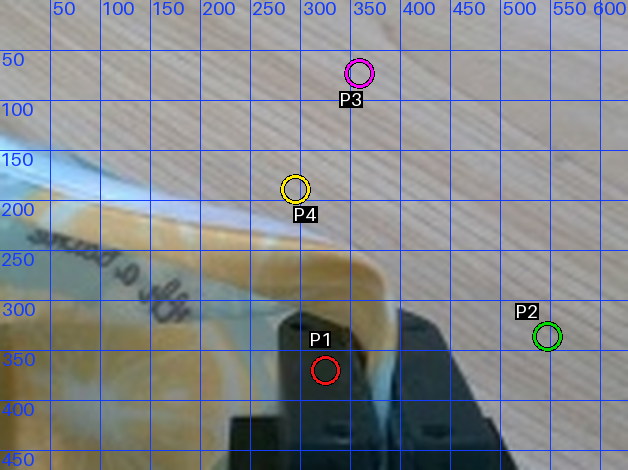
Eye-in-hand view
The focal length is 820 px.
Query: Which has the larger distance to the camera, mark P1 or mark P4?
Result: Mark P4
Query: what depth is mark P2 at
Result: 15.7 cm
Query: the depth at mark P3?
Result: 20.0 cm
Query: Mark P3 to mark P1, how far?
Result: 12.1 cm
